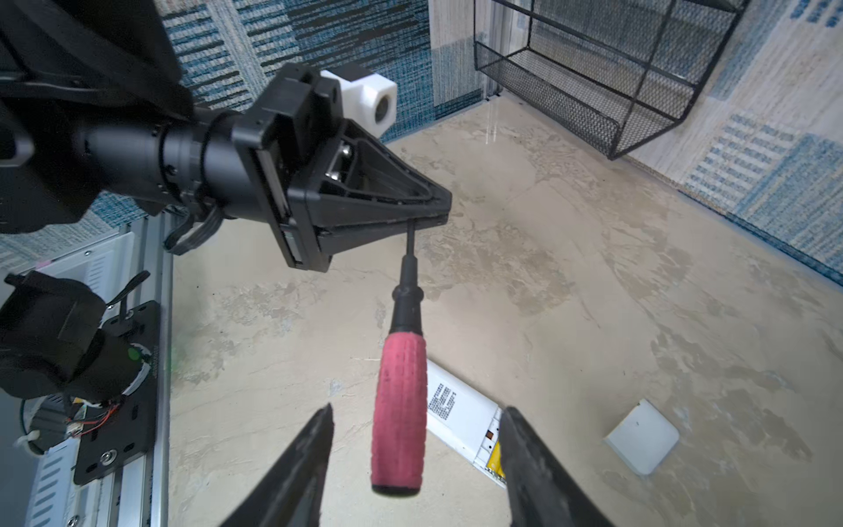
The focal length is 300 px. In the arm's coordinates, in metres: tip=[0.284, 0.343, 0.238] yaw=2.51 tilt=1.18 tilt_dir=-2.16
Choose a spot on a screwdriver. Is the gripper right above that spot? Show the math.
Screwdriver: pixel (399, 423)
Going straight down, the gripper lands at: (417, 440)
Offset right in the picture ≈ -0.007 m
Offset up in the picture ≈ 0.005 m
Picture right, in the arm's axes = (cos(yaw), sin(yaw)) = (cos(2.51), sin(2.51)) = (-0.807, 0.590)
Picture up, in the arm's axes = (-sin(yaw), cos(yaw)) = (-0.590, -0.807)
Move = offset right × picture right + offset up × picture up = -0.007 × (-0.807, 0.590) + 0.005 × (-0.590, -0.807) = (0.003, -0.008) m
Goal = tip + move = (0.284, 0.343) + (0.003, -0.008) = (0.287, 0.335) m
Length of the move = √(0.003² + (-0.008)²) = 0.009 m
Lined up (within 0.02 m)? 0.009 < 0.02, so yes
